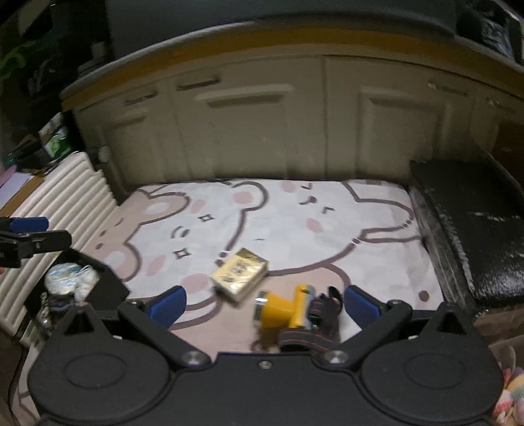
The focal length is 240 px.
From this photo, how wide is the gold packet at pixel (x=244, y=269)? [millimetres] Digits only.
75
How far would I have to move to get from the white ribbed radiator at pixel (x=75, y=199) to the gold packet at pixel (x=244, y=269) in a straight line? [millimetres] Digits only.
473
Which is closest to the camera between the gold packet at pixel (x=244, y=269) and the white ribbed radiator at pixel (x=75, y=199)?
gold packet
